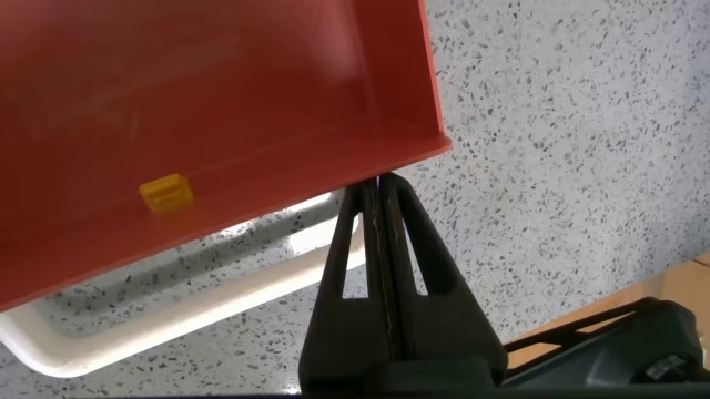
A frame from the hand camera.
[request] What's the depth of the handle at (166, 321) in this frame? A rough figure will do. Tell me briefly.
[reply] The range from the camera to the handle at (166, 321) is 15 cm.
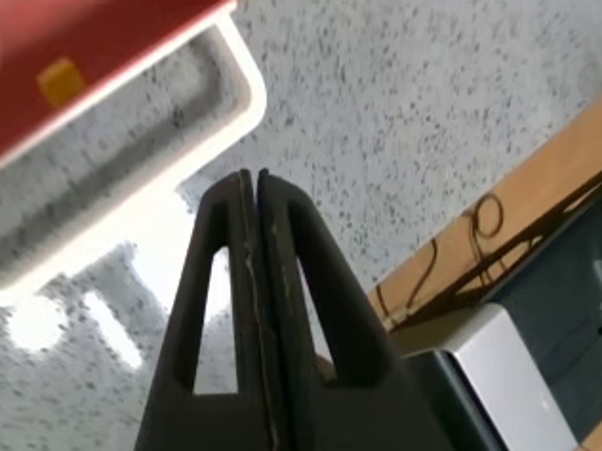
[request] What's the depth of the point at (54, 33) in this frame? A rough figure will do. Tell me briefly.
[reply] The range from the camera to the point at (54, 33) is 25 cm.
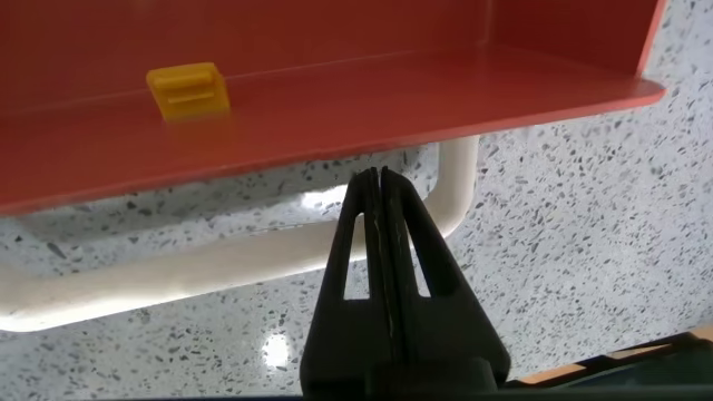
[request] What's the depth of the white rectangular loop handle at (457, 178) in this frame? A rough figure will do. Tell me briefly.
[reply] The range from the camera to the white rectangular loop handle at (457, 178) is 13 cm.
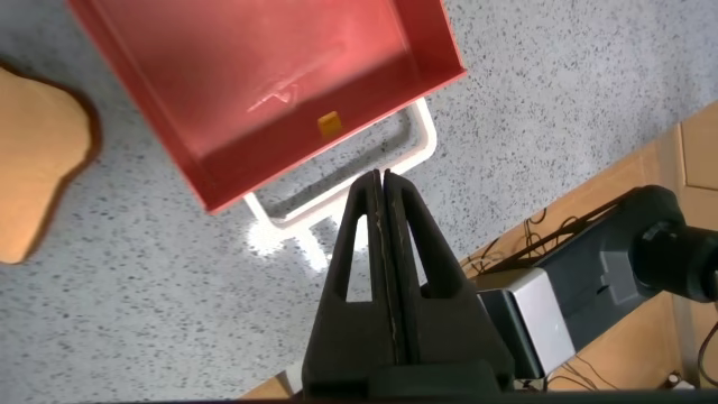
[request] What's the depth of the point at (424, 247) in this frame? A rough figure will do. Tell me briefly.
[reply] The range from the camera to the point at (424, 247) is 9 cm.
